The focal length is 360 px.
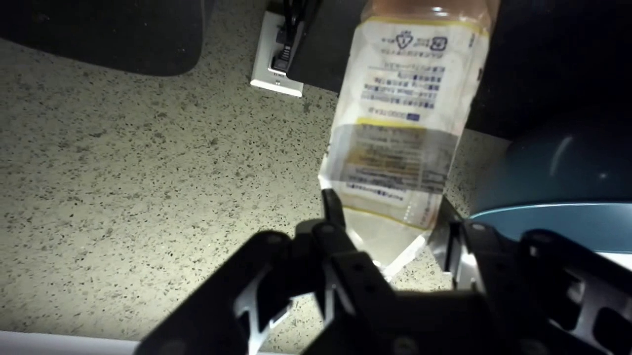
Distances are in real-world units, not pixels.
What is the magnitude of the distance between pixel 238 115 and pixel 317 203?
0.491ft

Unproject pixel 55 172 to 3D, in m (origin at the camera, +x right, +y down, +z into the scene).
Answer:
(-0.281, -0.006, 0.387)

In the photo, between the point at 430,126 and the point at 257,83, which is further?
the point at 257,83

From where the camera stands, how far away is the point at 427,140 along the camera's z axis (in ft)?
0.48

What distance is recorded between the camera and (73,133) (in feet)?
1.31

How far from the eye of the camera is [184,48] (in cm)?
34.7

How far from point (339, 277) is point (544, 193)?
30.6 centimetres

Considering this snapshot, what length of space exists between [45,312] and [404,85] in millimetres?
409

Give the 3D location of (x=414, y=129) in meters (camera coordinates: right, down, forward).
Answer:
(0.039, -0.020, 0.147)

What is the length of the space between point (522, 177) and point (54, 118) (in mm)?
501

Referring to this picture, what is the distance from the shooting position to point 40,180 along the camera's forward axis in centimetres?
38.1

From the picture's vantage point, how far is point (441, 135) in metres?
0.14

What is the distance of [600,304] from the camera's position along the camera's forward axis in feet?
0.33

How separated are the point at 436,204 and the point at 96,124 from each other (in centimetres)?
40.3

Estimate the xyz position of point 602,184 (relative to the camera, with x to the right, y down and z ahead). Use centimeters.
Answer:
(23.1, 0.5, 29.5)

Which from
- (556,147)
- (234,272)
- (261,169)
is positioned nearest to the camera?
(234,272)

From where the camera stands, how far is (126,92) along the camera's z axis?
426 mm

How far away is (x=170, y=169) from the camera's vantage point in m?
0.42

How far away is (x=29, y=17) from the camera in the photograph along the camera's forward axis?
0.33 m

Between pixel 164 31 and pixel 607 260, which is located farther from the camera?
pixel 164 31

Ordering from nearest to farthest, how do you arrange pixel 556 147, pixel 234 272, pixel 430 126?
1. pixel 234 272
2. pixel 430 126
3. pixel 556 147

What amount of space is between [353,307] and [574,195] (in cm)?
30.3
